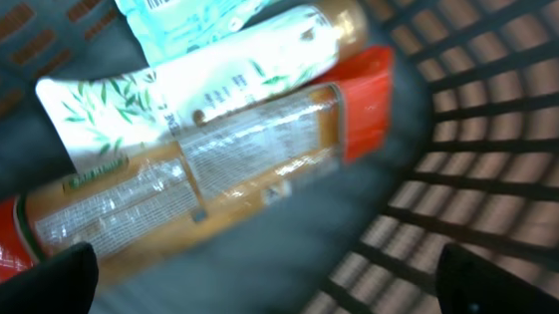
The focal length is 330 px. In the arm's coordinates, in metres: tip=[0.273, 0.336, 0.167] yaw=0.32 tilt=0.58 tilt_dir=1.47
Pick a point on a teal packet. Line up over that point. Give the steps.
Teal packet: pixel (185, 5)
Where the gripper would land: (215, 214)
Offset right in the picture ≈ -0.021 m
Offset up in the picture ≈ 0.126 m
Picture right, in the arm's axes = (cos(yaw), sin(yaw)) = (cos(0.32), sin(0.32)) = (0.949, 0.315)
Picture up, in the arm's axes = (-sin(yaw), cos(yaw)) = (-0.315, 0.949)
Move = offset right * picture right + offset up * picture up = -0.021 * (0.949, 0.315) + 0.126 * (-0.315, 0.949) = (-0.060, 0.113) m
Target = tip + move = (0.273, 0.336) + (-0.060, 0.113) = (0.213, 0.449) m
Distance to move = sqrt((-0.060)^2 + 0.113^2) = 0.128 m
Lined up already (within 0.02 m)? 0.128 >= 0.02, so no
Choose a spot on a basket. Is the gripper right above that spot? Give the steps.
Basket: pixel (469, 180)
Where the gripper would land: (215, 214)
Offset right in the picture ≈ 0.165 m
Offset up in the picture ≈ 0.021 m
Picture right, in the arm's axes = (cos(yaw), sin(yaw)) = (cos(0.32), sin(0.32)) = (0.949, 0.315)
Picture up, in the arm's axes = (-sin(yaw), cos(yaw)) = (-0.315, 0.949)
Move = offset right * picture right + offset up * picture up = 0.165 * (0.949, 0.315) + 0.021 * (-0.315, 0.949) = (0.150, 0.072) m
Target = tip + move = (0.273, 0.336) + (0.150, 0.072) = (0.423, 0.408) m
Distance to move = sqrt(0.150^2 + 0.072^2) = 0.166 m
Lined up (within 0.02 m)? 0.166 >= 0.02, so no
